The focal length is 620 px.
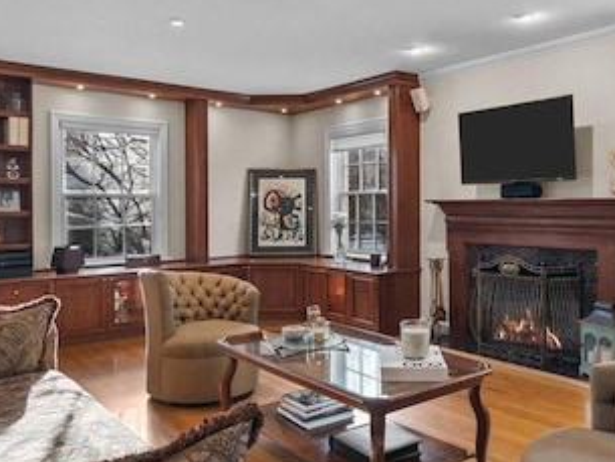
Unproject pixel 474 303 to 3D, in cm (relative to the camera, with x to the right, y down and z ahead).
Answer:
(145, 62, 526)

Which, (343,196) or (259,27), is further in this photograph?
(343,196)

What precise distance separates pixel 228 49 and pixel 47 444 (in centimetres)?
348

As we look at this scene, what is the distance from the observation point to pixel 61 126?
623 cm

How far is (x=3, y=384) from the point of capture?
3099mm

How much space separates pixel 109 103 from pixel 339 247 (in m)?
2.81

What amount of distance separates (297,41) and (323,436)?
2.96 m

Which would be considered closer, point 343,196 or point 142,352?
point 142,352

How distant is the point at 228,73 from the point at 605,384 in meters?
4.62

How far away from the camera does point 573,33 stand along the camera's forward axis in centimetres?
430

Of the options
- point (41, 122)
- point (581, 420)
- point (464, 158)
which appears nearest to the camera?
point (581, 420)

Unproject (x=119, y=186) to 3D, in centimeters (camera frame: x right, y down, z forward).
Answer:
(-190, -48, 668)

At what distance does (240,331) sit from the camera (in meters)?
4.18

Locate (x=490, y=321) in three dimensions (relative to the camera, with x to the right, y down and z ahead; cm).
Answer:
(155, 76, 514)

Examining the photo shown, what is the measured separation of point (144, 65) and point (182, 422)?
328 cm

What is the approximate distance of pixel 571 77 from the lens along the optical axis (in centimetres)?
448

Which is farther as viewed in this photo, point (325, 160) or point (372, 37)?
point (325, 160)

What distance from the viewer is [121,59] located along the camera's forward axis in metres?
5.49

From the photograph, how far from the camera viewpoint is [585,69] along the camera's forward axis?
4.38 m

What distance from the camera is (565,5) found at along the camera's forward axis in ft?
12.1

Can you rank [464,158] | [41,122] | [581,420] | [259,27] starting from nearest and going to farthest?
[581,420]
[259,27]
[464,158]
[41,122]

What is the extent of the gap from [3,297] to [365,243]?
11.1 feet

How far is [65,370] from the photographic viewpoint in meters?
5.12
